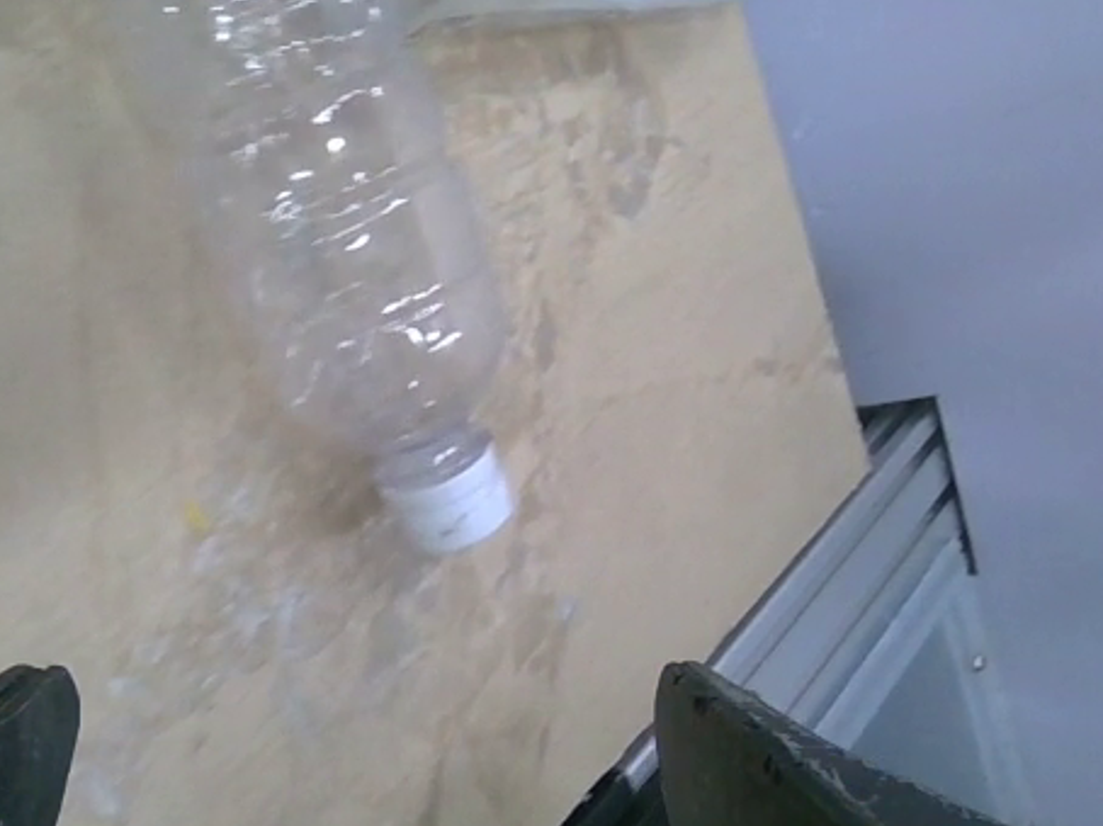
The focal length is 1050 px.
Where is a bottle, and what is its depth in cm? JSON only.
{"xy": [258, 10], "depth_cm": 22.7}
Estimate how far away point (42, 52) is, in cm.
23.8
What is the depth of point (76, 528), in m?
0.244
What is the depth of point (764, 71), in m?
0.461
